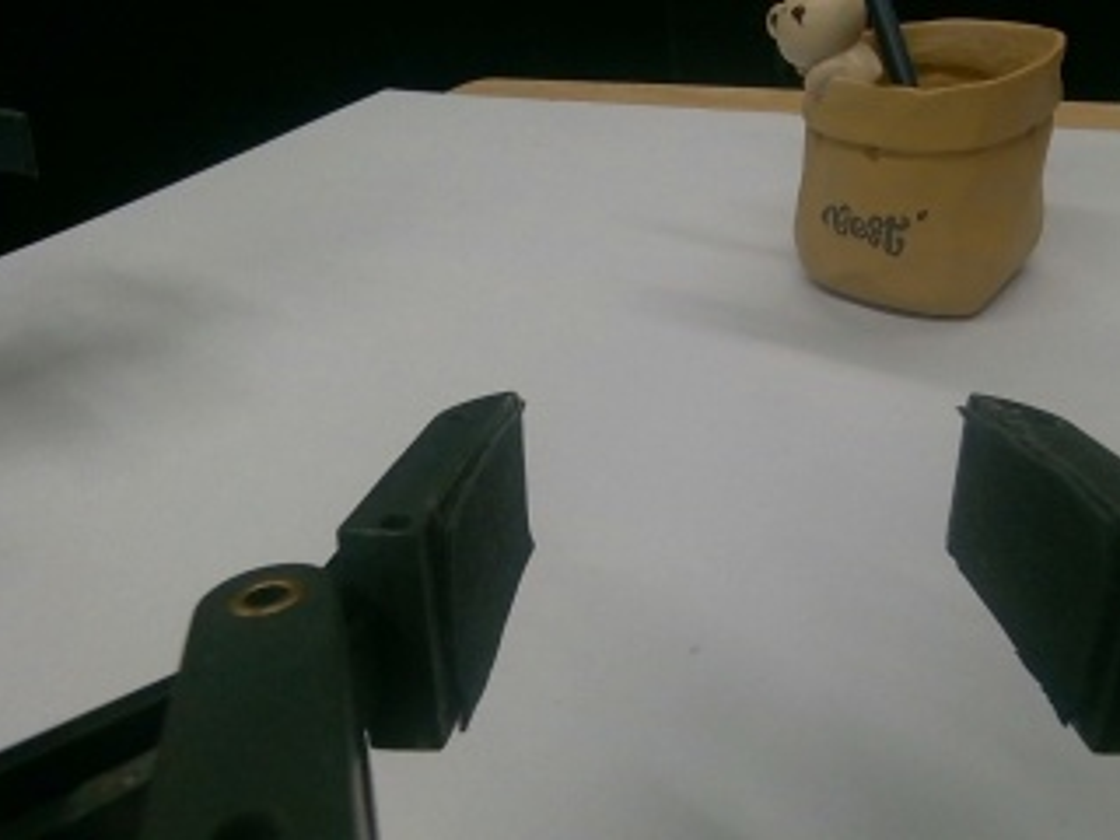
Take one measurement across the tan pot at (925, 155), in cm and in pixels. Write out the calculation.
Real size ~ 7.3 cm
Edges: (805, 153), (1042, 175)
Size in pixels = sqrt((1042 - 805)**2 + (175 - 153)**2) = 238 px
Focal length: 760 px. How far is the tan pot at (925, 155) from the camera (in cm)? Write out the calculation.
Distance = focal length * real size / size in pixels = 760 * 7.3 / 238 = 23.3 cm
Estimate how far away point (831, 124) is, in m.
0.236
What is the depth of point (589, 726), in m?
0.164
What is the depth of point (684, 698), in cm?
16.5
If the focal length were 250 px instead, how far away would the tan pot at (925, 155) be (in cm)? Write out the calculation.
Distance = focal length * real size / size in pixels = 250 * 7.3 / 238 = 7.7 cm
